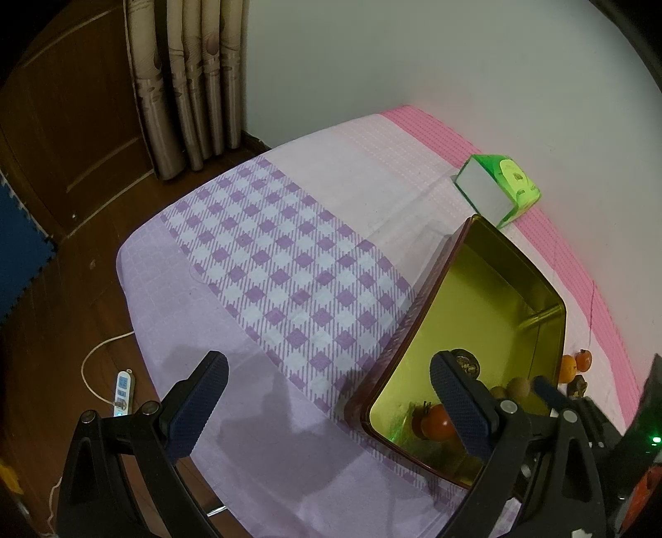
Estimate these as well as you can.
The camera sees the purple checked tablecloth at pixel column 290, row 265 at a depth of 220 mm.
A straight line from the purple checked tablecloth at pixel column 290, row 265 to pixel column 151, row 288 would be 128 mm long.
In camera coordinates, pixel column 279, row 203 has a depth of 249 mm.
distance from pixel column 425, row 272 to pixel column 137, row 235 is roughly 298 mm
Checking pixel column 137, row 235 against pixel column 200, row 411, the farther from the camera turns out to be pixel column 137, row 235.
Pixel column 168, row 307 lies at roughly 181 mm from the camera.
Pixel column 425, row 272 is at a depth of 245 mm.
